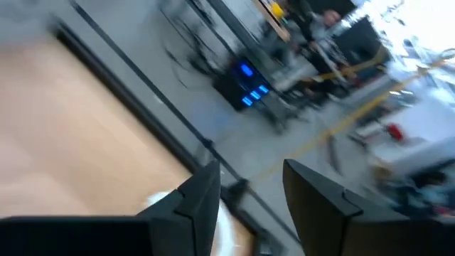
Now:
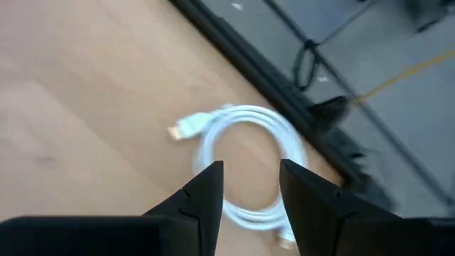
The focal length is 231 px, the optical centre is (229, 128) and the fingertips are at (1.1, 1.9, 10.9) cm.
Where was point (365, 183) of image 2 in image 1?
[266, 234]
